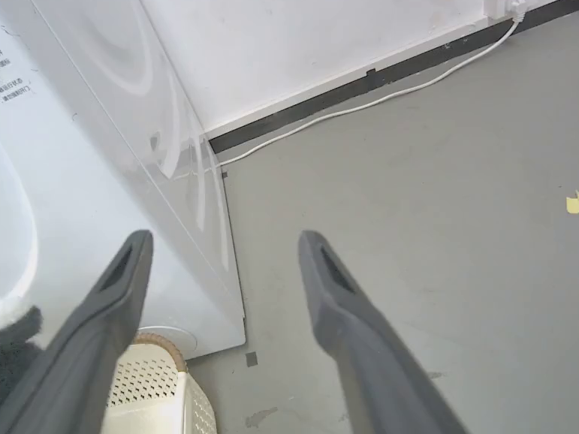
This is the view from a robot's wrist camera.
Give an estimate of the distance between the point at 477,241 and the point at 306,183. Use inches.
It's about 12.2 inches.
Judging by depth only, is the point at 477,241 nearer to the viewer than the point at 224,76? Return a boolean.
True
Say the depth of the point at 306,183. Use inches.
Around 30.1 inches.
For this image, is the camera closer to the point at 505,26 or not, when compared with the point at 236,244? Return a boolean.
False
Find the distance between the point at 411,156 and the camera. Use inches.
Close to 28.9 inches.
What's the distance from my viewpoint to the point at 512,106? Use inches.
Somewhere near 29.6 inches.
